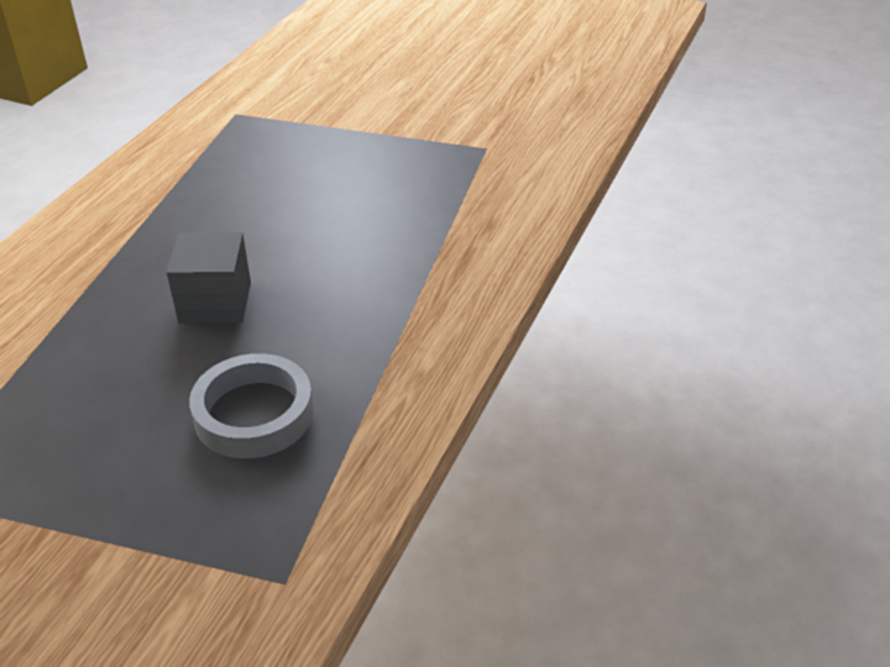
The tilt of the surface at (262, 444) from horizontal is 90°.
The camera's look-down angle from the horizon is 41°.
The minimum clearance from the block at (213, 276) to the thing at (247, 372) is 72 millimeters.
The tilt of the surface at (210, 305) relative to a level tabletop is 90°.
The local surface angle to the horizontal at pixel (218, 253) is 0°.
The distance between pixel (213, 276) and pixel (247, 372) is 99 millimeters.
